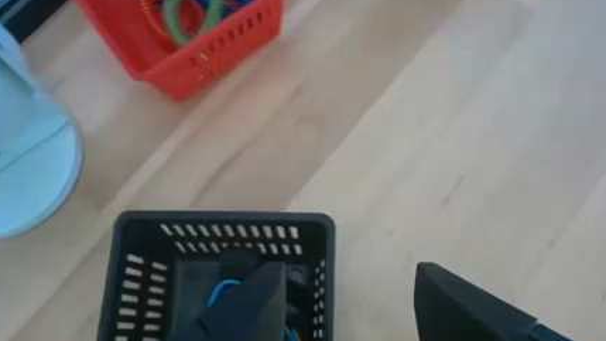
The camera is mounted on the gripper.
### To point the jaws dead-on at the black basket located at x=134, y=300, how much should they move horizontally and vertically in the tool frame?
Left: 10.1 cm / down: 7.5 cm.

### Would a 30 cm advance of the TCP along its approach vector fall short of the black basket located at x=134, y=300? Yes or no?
No.

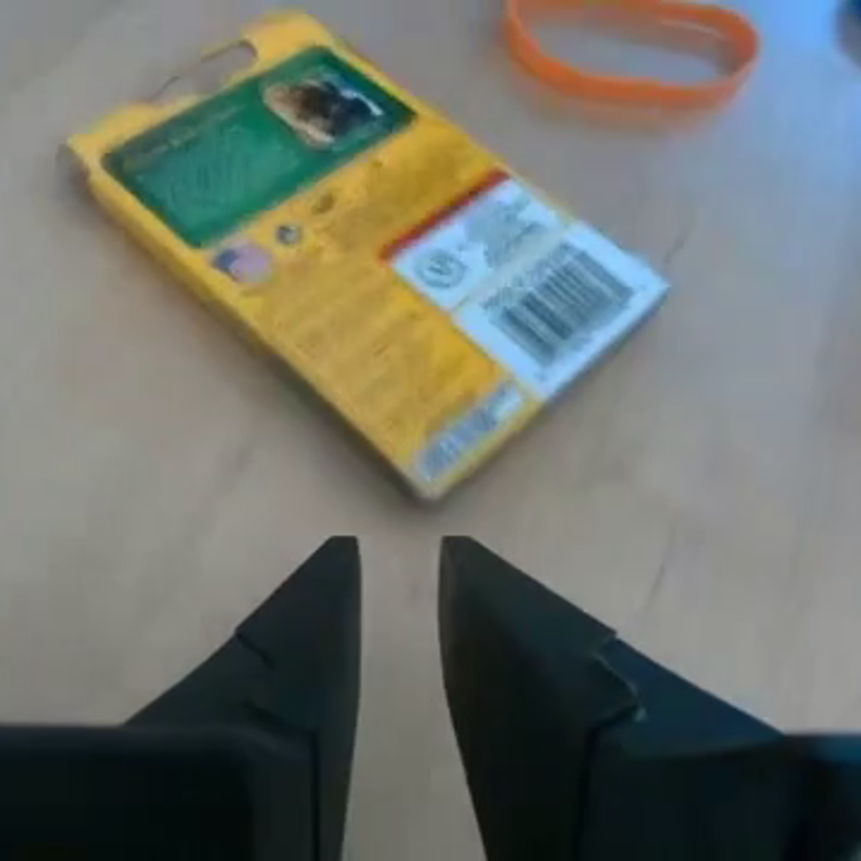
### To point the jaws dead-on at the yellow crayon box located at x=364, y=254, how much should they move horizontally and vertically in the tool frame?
Left: 0.2 cm / up: 3.8 cm.

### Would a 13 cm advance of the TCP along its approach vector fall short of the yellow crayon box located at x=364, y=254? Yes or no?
No.

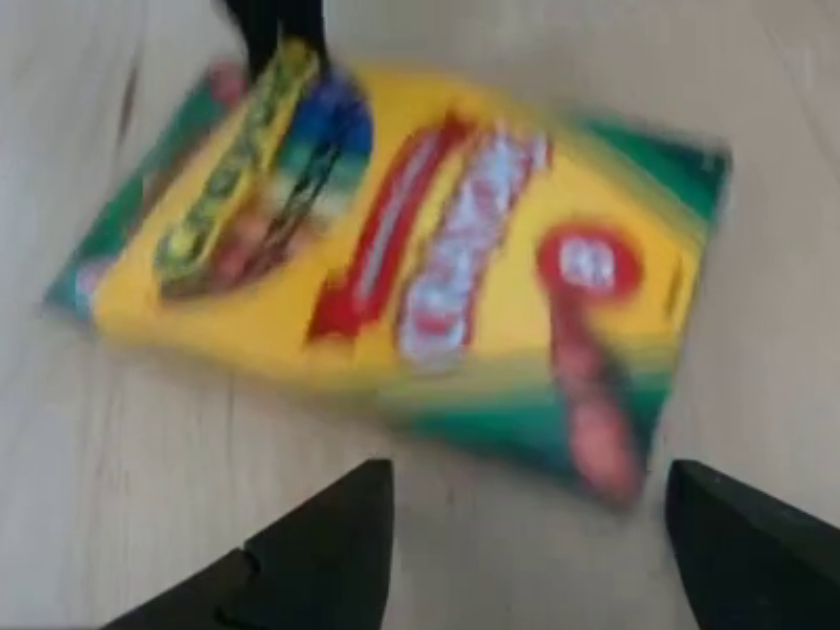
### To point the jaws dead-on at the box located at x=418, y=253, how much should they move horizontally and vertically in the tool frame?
Left: 2.0 cm / up: 3.5 cm.

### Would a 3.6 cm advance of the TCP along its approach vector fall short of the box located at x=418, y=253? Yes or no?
No.

